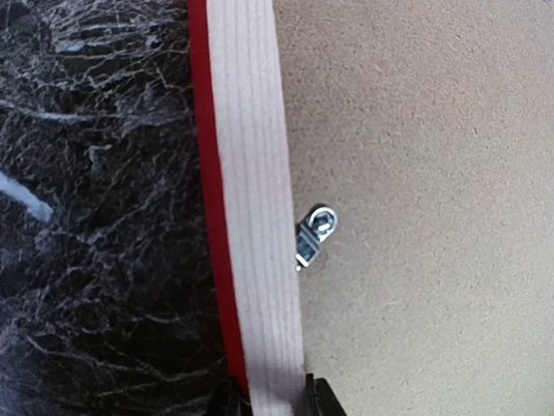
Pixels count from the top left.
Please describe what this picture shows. The picture shows a pale ribbed strip with a red edge running between a black marbled surface and a brown board, with a small metal fitting beside the strip and dark gripper tips at the bottom edge.
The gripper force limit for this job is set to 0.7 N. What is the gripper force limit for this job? The gripper force limit is 0.7 N.
Where along the depth axis is the spot at pixel column 178, row 410, counting from the camera in m? 0.093 meters
The small metal turn clip located at column 316, row 234 is how far from the camera in m? 0.093 meters
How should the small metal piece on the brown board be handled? Grip it gently by its edges.
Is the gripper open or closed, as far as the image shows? It appears to be open.
